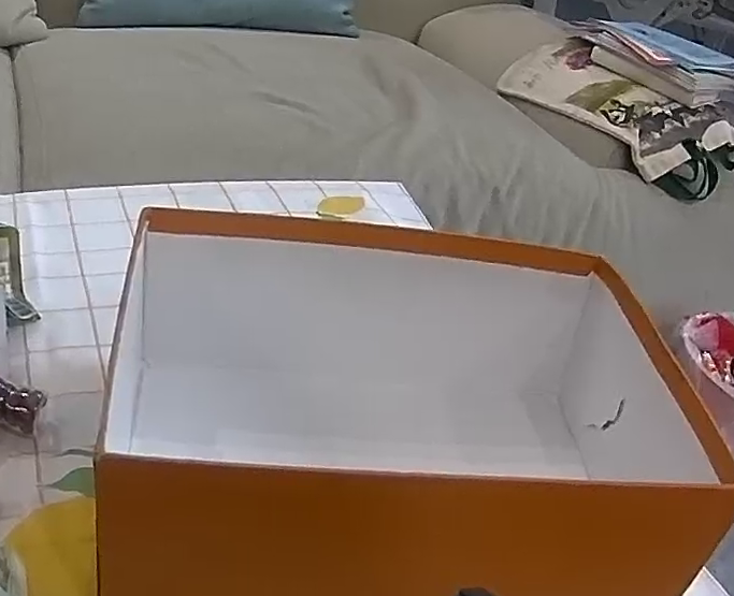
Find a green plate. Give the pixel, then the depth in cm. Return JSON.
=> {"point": null, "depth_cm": null}
between the spot at 494,86 and the spot at 0,517 which is further from camera
Return JSON.
=> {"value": "spot at 494,86"}
Find an orange box and give the pixel. Return JSON.
=> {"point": [375, 538]}
